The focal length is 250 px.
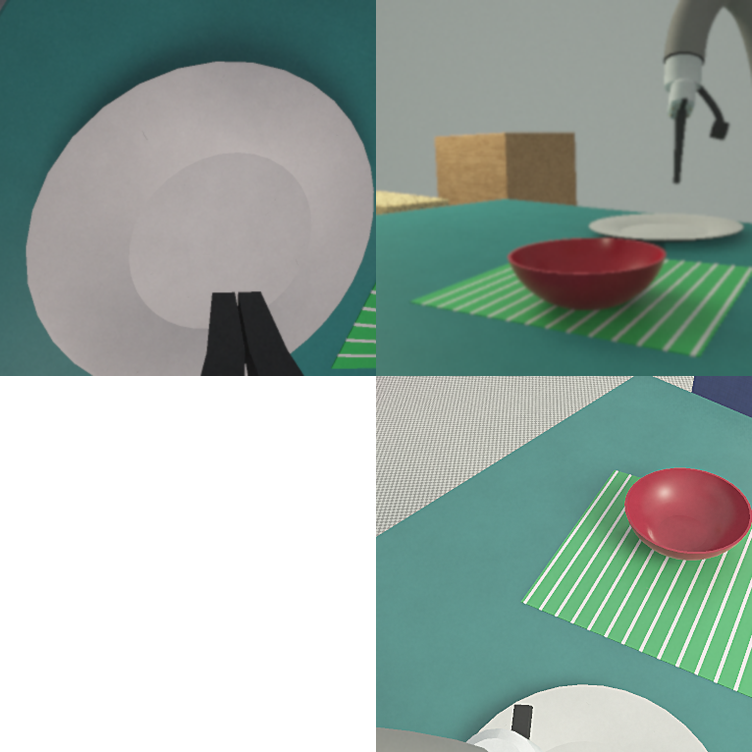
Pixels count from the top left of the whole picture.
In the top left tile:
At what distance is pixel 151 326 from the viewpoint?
0.185m

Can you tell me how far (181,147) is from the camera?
152mm

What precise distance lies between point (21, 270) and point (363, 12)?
10.99 inches

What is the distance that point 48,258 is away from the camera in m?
0.149

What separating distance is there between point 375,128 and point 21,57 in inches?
9.55

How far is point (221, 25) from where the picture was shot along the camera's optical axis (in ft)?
0.475

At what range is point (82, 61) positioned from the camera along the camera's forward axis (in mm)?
137

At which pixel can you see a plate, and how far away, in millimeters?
(198, 216), 172 millimeters

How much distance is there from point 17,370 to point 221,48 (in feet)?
0.813

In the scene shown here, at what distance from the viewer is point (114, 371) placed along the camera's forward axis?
0.180 m

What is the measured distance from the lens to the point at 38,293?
5.99 inches

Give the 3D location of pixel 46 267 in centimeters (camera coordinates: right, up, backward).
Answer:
(-7.8, -4.5, -15.0)

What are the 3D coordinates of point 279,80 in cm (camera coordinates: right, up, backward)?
(5.7, 6.6, -14.6)

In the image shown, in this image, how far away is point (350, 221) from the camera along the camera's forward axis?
0.193 metres
